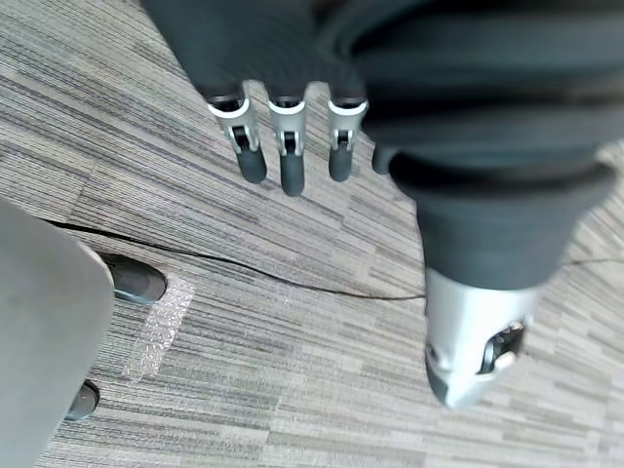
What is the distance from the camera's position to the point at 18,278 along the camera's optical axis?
0.154m

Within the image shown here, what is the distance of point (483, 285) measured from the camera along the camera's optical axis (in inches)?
3.63

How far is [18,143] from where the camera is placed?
1.542 ft

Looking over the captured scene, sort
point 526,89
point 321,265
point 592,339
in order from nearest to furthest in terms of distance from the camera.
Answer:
1. point 526,89
2. point 321,265
3. point 592,339

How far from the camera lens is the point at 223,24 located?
0.067 m

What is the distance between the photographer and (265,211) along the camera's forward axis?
2.063 feet

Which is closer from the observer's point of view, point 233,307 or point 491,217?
point 491,217

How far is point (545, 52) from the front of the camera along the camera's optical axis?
0.056 meters

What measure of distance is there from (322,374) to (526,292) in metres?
0.652

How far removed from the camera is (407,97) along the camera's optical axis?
0.239 ft

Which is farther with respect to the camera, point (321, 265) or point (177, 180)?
point (321, 265)

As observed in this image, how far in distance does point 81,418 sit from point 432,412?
31.17 inches

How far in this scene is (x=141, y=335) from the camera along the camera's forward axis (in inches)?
21.19

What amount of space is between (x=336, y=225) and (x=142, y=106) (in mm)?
445

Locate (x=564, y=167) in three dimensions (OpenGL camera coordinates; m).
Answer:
(0.056, 0.017, -0.068)

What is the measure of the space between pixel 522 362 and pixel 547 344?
0.473 feet

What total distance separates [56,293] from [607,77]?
25.1cm

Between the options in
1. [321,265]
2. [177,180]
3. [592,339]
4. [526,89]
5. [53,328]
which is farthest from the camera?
[592,339]

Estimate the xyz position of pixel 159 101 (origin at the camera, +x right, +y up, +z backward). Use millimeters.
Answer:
(-299, 255, -552)

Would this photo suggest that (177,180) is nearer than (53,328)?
No

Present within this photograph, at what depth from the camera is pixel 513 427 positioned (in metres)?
0.937

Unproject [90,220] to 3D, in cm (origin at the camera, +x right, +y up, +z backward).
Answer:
(-39.4, 3.2, -50.6)
